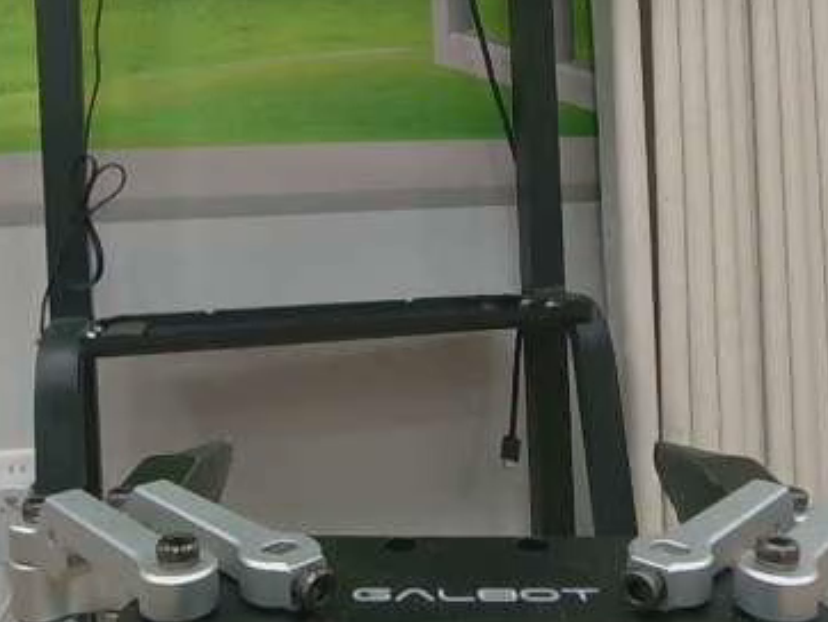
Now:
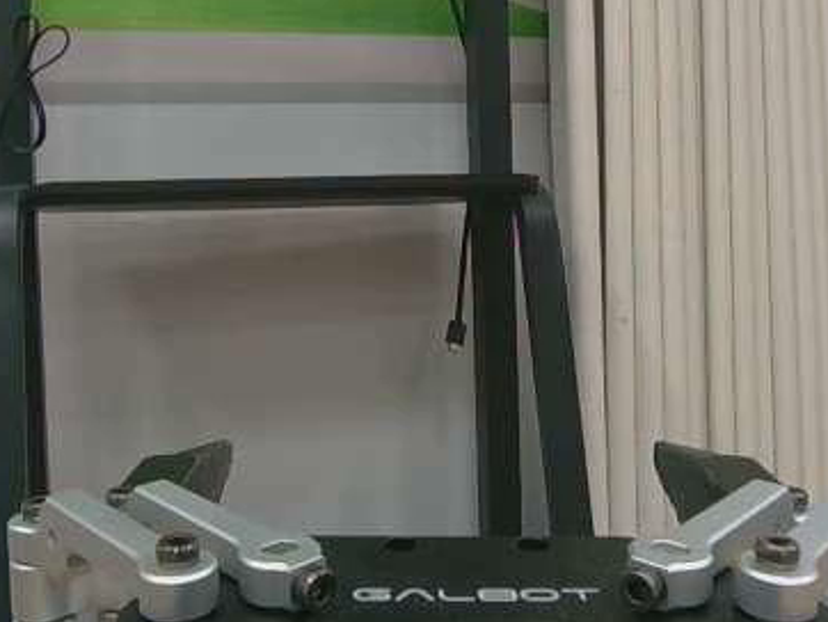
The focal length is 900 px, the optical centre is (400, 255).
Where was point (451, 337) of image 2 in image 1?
[506, 453]
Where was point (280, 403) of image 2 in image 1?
[335, 511]
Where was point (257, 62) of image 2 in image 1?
[308, 174]
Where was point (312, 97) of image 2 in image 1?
[363, 205]
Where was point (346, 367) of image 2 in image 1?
[400, 472]
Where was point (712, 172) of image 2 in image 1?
[769, 277]
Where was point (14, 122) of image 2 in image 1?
[73, 263]
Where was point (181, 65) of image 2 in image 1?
[234, 179]
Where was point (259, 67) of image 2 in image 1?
[310, 178]
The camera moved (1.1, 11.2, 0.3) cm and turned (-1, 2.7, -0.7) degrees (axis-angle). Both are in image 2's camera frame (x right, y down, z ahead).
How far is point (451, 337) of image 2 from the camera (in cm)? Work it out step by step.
In image 1: (506, 453)
Lens distortion: small
Without the rotation = (506, 453) rotated by (1, -2.7, 0.7) degrees = (461, 437)
Disparity in y = 437 - 337 = 100 px
Pixels from centre = 437 - 255 = 182 px
Depth = (focal length * move down - pixels from centre * move ahead) / disparity = (900 * 11.2 - 182 * 0.3) / 100 = (10080 - 54.6) / 100 = 10025.4 / 100 = 100.3 cm
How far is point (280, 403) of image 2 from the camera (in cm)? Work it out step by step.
In image 1: (335, 511)
Lens distortion: small
Without the rotation = (335, 511) rotated by (1, -2.7, 0.7) degrees = (290, 494)
Disparity in y = 494 - 403 = 91 px
Pixels from centre = 494 - 255 = 239 px
Depth = (focal length * move down - pixels from centre * move ahead) / disparity = (900 * 11.2 - 239 * 0.3) / 91 = (10080 - 71.7) / 91 = 10008.3 / 91 = 110.0 cm
